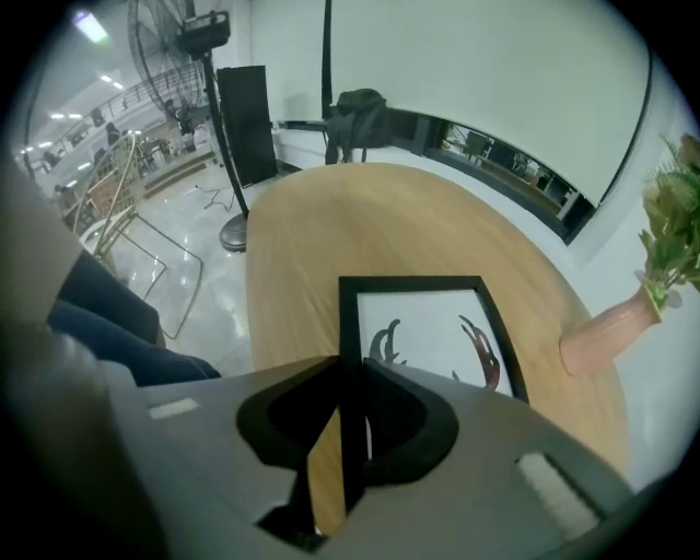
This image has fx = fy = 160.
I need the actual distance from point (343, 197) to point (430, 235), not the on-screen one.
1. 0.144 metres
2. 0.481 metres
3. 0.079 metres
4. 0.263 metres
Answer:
1.
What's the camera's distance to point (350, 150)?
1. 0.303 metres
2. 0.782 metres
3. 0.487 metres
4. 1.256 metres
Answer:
2.
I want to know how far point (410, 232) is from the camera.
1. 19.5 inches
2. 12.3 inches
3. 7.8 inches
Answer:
3.
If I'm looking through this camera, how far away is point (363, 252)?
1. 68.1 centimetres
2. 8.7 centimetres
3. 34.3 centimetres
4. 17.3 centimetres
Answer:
4.
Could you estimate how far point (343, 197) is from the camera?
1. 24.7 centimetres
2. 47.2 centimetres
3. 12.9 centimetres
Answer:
1.
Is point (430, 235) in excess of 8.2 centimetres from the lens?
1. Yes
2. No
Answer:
1.
